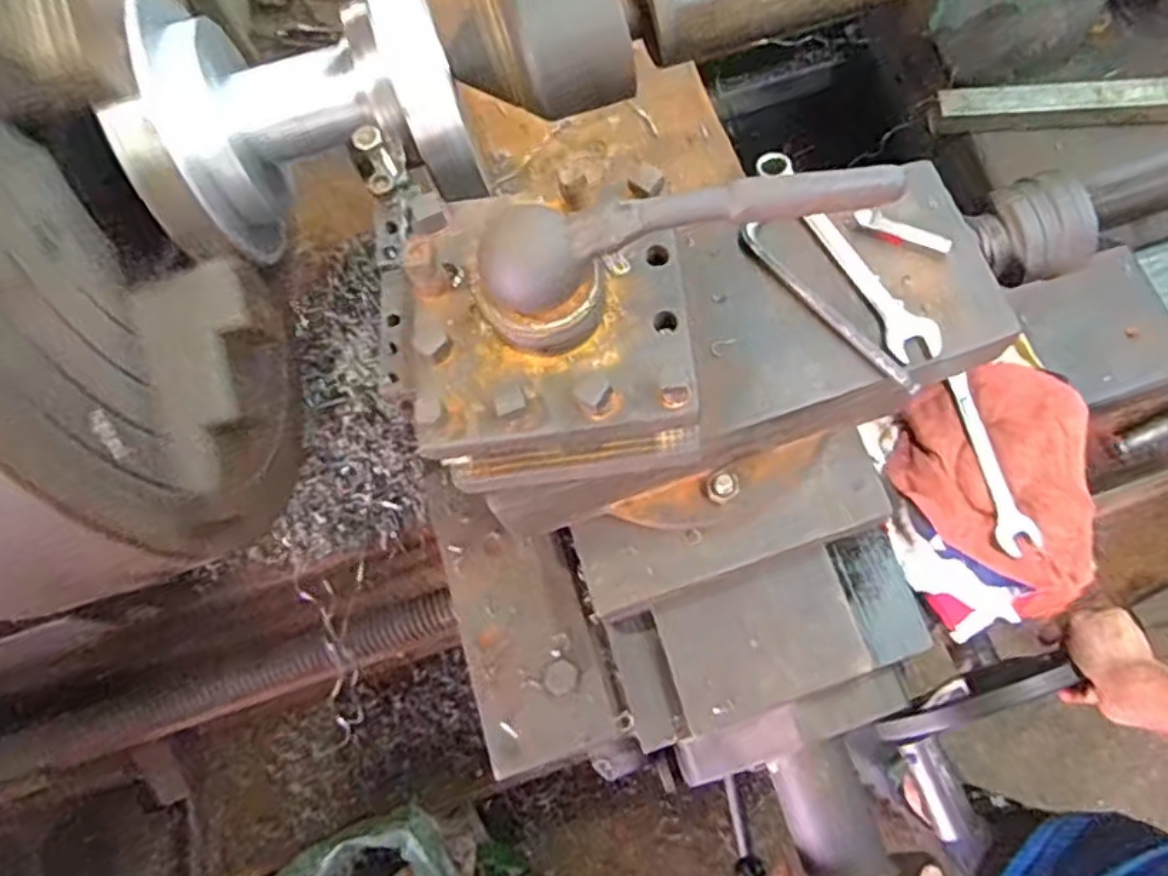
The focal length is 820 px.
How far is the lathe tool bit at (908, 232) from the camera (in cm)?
51.4
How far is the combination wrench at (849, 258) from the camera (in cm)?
51.2
